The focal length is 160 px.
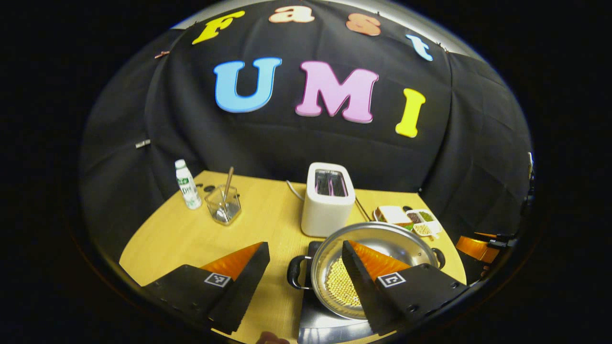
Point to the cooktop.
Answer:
(315, 322)

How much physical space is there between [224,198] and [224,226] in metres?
0.103

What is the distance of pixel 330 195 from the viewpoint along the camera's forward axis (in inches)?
14.14

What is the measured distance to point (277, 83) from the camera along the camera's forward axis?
55.2 cm

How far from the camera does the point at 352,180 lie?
80.7 cm

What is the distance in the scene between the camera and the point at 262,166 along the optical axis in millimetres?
770

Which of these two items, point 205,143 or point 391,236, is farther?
point 205,143

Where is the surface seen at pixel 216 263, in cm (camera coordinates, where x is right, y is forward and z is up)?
(-7.3, 8.5, -7.9)

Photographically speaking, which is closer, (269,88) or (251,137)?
(269,88)

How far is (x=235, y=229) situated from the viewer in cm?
40.2

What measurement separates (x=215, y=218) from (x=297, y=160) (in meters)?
0.486

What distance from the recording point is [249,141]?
69.6 cm

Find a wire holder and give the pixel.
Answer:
[223, 205]

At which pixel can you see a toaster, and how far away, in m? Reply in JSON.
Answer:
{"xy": [327, 200], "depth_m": 0.339}

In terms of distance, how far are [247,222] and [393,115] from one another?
31.47 inches

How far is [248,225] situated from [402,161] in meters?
0.810

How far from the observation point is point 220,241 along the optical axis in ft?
1.138

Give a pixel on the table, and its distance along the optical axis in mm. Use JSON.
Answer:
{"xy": [191, 239], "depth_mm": 316}

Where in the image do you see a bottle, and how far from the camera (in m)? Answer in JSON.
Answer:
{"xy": [187, 185], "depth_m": 0.390}

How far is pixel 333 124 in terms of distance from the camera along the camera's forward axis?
2.156 feet

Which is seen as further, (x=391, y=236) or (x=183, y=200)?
(x=183, y=200)

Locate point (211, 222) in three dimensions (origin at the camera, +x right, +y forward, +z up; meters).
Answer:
(-0.315, 0.402, -0.171)

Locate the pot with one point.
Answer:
[336, 280]
